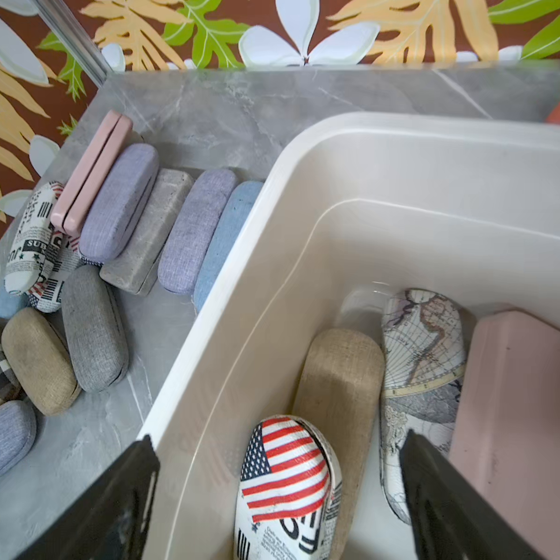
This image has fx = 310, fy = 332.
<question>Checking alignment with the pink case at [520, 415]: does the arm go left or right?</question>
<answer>Right</answer>
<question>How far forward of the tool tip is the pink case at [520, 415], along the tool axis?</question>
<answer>8.2 centimeters</answer>
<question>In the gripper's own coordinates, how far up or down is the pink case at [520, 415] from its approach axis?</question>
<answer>7.3 centimeters down</answer>
